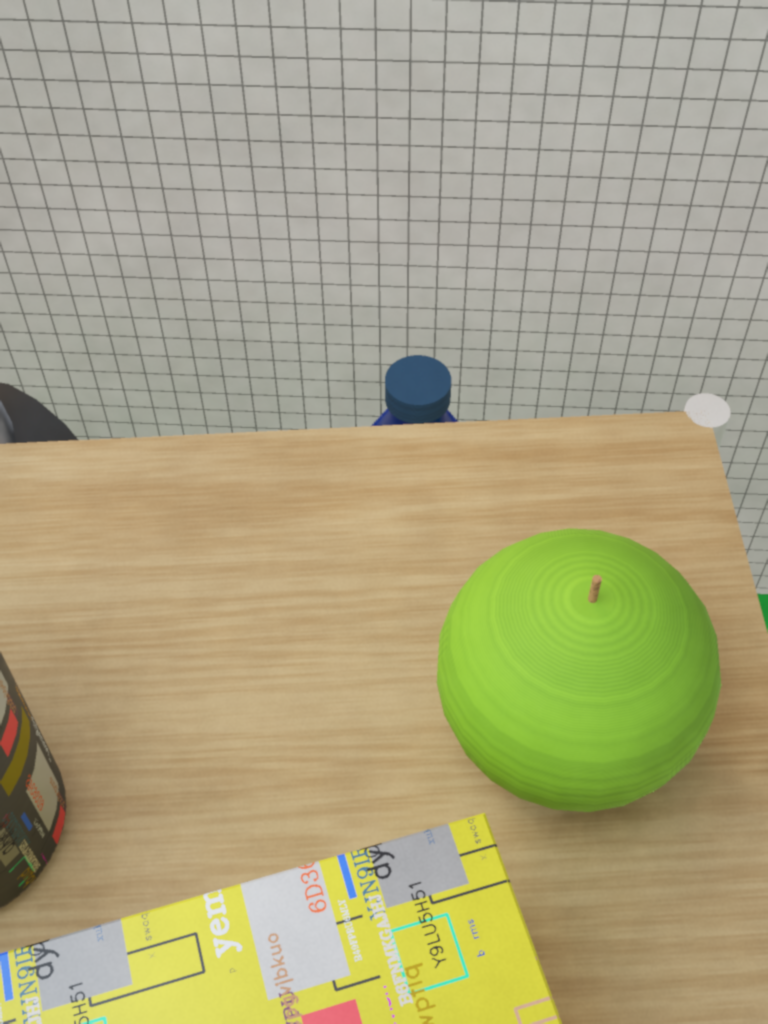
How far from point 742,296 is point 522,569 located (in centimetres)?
71.8

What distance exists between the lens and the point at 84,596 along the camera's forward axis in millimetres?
439

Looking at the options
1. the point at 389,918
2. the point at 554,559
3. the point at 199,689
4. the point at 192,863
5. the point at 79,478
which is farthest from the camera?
the point at 79,478

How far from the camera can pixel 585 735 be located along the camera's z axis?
34.0cm

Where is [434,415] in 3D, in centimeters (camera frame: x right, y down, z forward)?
(2.3, -4.3, 57.7)

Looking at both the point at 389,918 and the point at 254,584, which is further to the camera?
the point at 254,584

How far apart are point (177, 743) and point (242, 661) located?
0.114ft

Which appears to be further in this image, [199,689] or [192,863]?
[199,689]

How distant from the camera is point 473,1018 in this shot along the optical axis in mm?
292

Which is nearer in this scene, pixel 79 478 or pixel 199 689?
pixel 199 689

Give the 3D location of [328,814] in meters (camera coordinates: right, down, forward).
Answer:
(-0.017, 0.092, 0.392)

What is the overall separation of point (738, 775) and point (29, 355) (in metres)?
0.855

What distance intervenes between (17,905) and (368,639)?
13.6 cm

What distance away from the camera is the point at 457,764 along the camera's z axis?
40.2 centimetres

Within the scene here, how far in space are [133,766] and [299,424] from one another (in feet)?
2.567

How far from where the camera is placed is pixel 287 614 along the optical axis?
434 mm

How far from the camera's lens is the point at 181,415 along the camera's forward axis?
1168 millimetres

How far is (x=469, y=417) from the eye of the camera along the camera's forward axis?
1.147m

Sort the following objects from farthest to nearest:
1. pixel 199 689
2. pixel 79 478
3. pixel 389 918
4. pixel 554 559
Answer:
pixel 79 478 → pixel 199 689 → pixel 554 559 → pixel 389 918

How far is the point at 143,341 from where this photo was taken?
1091mm

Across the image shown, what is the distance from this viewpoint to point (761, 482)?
119.8 cm

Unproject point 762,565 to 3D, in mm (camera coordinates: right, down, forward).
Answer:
(384, 54, 1308)

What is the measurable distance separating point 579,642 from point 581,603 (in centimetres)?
1.1
